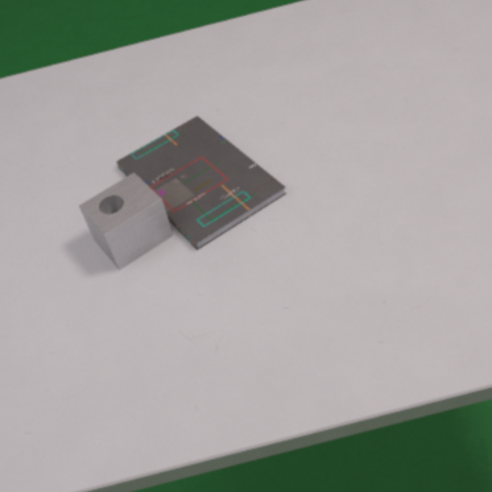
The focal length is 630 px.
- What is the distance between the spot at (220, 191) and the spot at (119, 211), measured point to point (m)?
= 0.140
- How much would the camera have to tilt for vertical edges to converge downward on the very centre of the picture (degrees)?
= 40
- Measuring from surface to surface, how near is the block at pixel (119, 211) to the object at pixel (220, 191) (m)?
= 0.009
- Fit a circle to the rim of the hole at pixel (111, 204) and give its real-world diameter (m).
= 0.030
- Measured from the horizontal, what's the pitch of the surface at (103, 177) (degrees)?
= 0
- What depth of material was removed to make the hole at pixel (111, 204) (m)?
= 0.026
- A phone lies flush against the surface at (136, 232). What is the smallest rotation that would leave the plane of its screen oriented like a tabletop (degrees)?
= 90
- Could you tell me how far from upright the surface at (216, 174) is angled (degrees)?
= 90
